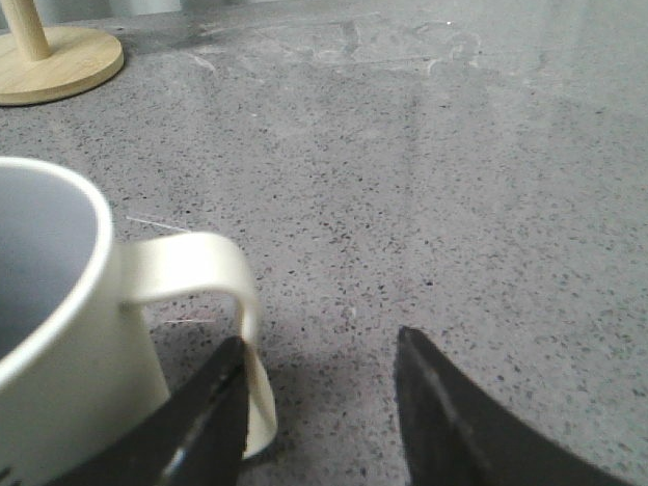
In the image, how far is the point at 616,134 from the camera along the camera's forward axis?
1.014 ft

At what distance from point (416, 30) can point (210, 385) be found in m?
0.434

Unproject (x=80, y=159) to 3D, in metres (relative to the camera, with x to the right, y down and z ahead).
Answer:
(-0.144, -0.050, 0.303)

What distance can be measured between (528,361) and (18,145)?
310 mm

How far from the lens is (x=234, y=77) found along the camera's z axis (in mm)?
388

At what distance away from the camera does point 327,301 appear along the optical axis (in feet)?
0.699

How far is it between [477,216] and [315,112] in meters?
0.141

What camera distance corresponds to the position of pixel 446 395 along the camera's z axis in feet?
0.279

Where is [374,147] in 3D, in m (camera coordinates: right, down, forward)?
(0.030, -0.057, 0.305)

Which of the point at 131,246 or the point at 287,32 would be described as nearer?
the point at 131,246

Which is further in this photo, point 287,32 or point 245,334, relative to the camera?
point 287,32

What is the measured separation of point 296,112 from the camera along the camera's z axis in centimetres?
34.2

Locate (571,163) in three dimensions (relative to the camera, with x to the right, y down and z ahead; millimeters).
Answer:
(137, -44, 287)

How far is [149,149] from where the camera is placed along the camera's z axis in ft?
1.017

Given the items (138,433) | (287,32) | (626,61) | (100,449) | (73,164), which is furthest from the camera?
(287,32)

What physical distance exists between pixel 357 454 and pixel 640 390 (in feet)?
0.329

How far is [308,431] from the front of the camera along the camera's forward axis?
0.170m

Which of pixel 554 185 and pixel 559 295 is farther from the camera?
pixel 554 185

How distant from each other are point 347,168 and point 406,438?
20.0 cm

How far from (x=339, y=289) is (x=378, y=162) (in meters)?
0.103

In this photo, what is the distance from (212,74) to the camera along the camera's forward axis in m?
0.394

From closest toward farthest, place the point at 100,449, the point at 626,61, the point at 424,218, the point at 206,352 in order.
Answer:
the point at 100,449
the point at 206,352
the point at 424,218
the point at 626,61

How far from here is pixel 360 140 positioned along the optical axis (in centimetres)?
31.3
